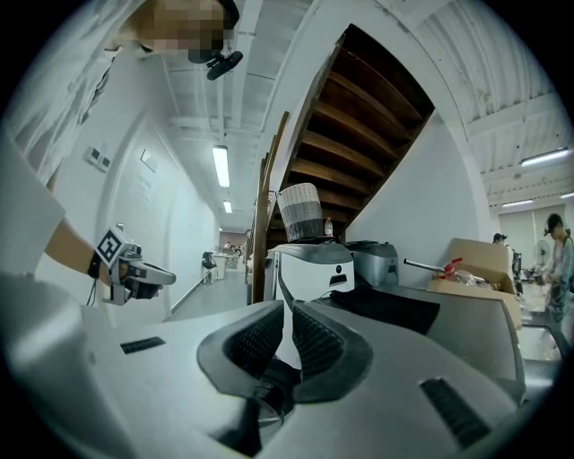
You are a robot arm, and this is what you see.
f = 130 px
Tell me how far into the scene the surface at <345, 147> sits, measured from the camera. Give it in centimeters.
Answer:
117 cm
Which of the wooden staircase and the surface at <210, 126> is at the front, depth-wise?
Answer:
the wooden staircase
